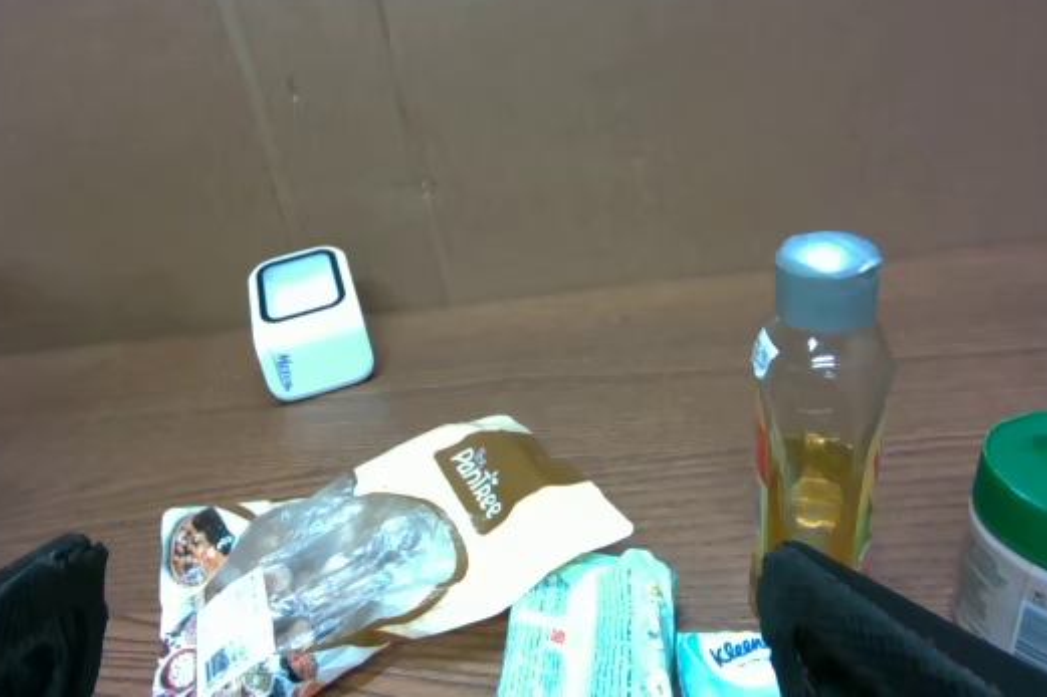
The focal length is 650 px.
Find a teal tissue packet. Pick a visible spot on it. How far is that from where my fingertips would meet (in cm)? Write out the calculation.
Where the fingertips would meet: pixel (446, 571), depth ≈ 9.5 cm
Teal tissue packet: pixel (589, 623), depth ≈ 26.3 cm
Ahead = object depth - fingertip depth = 26.3 - 9.5 = 16.8 cm
Right of the fingertips ≈ 5.8 cm
Down from the fingertips ≈ 8.3 cm
Distance = √(ahead² + right² + down²) = √(16.8² + 5.8² + 8.3²) = 19.6 cm
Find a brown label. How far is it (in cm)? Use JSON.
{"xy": [497, 467], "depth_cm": 34.8}
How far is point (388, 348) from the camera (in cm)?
59.5
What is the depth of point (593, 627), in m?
0.261
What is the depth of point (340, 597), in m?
0.298
